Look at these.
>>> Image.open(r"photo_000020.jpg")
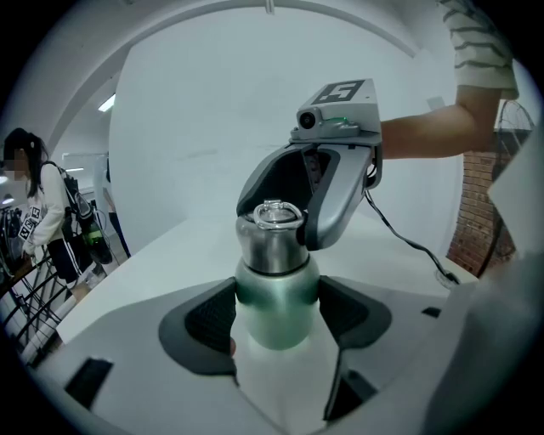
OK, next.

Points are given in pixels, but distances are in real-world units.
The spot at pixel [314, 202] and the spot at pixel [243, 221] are 4.5 cm apart.
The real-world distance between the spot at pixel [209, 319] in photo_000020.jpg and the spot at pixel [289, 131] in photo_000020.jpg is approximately 60.4 cm.
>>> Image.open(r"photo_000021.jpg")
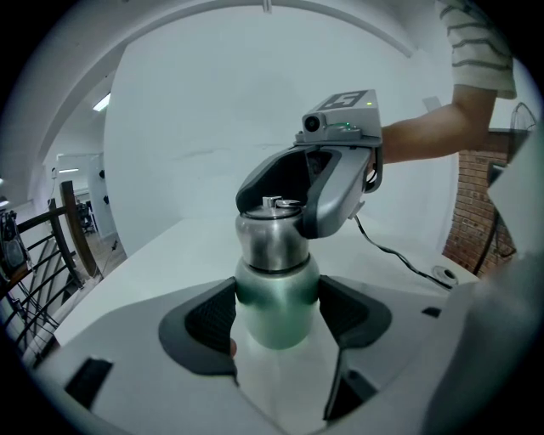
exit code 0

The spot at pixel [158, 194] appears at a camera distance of 49.6 cm.
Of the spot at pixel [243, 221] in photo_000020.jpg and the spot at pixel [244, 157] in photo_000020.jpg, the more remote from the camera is the spot at pixel [244, 157] in photo_000020.jpg.
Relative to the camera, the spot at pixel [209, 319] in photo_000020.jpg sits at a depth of 6.8 cm.
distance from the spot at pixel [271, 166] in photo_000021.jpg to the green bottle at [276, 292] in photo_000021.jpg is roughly 11.0 cm
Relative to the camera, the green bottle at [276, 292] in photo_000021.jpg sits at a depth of 8.3 cm.
